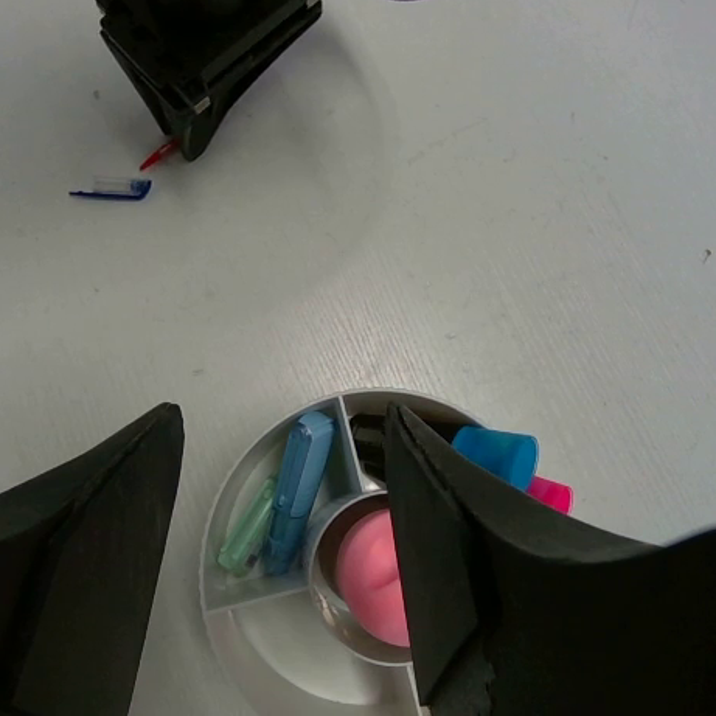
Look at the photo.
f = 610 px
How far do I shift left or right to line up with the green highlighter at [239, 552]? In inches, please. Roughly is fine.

left 1

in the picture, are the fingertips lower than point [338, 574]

no

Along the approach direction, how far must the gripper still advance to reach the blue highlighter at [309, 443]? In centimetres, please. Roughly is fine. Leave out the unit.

6

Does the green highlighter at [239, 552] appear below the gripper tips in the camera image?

yes

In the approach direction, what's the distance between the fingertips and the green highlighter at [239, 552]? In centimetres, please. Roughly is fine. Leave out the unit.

2

